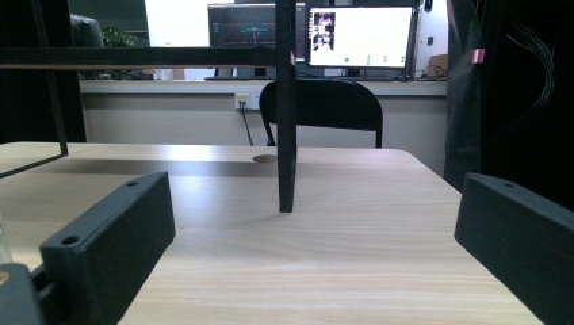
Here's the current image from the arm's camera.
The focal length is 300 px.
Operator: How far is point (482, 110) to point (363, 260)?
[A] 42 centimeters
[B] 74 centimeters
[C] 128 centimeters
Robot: [C] 128 centimeters
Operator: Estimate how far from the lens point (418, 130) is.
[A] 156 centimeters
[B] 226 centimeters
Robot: [A] 156 centimeters
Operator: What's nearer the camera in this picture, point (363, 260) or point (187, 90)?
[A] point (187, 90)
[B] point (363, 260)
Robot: [B] point (363, 260)
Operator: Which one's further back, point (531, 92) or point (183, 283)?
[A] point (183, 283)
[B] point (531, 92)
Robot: [B] point (531, 92)
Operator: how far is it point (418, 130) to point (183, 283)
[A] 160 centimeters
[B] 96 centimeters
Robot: [A] 160 centimeters
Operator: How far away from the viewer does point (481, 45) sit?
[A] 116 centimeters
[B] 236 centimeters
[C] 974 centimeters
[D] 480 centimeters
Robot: [A] 116 centimeters
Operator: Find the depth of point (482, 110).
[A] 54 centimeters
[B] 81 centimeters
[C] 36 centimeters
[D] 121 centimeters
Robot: [D] 121 centimeters
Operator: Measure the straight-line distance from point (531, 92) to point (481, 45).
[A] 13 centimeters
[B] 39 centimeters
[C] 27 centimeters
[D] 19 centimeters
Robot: [C] 27 centimeters
